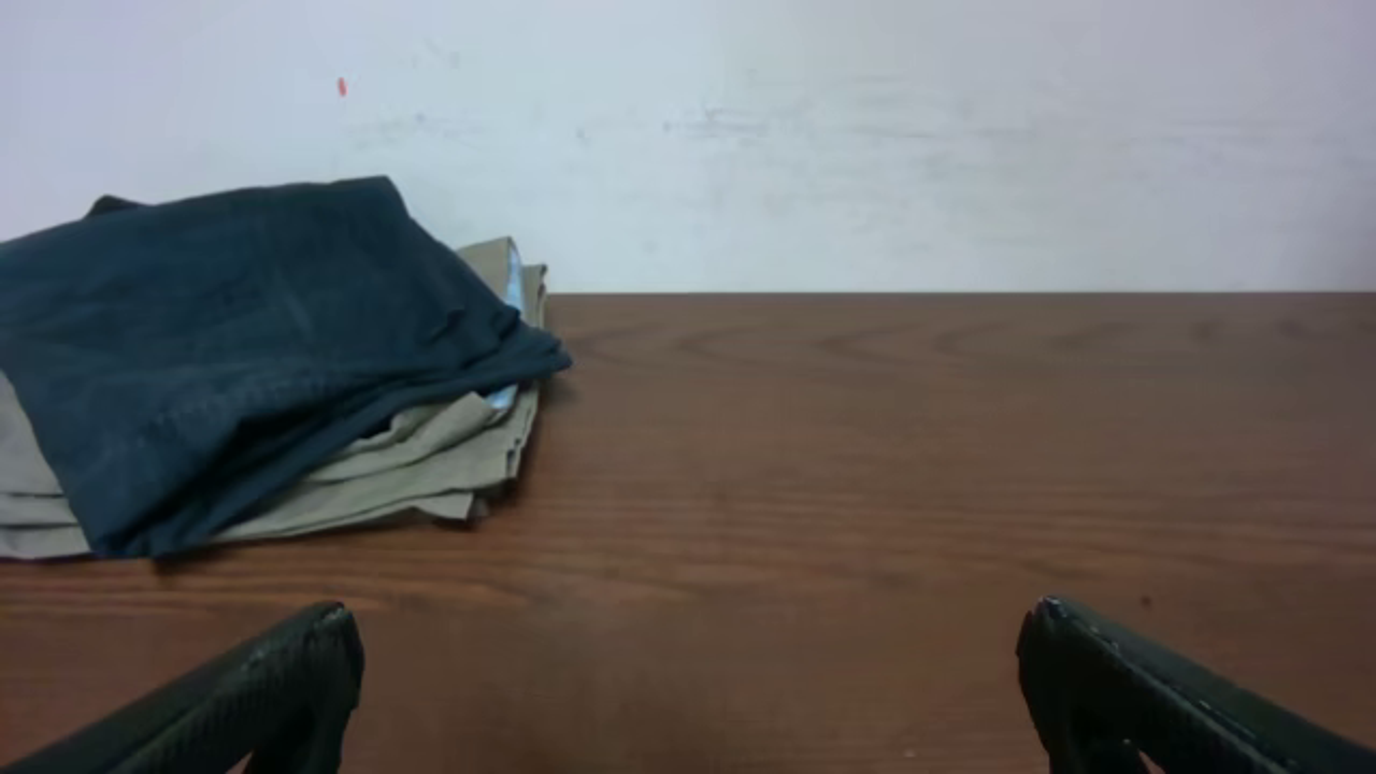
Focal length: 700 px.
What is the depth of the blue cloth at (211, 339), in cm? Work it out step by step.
True size ≈ 24.7 cm
Edges: (35, 425), (428, 235)
Size in pixels = √((428 − 35)² + (425 − 235)²) = 437 px
Depth = focal length × true size ÷ size in pixels = 700 × 24.7 ÷ 437 = 39.6 cm
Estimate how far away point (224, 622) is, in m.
0.299
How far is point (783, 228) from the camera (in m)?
0.601
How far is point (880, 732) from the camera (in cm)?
26.8
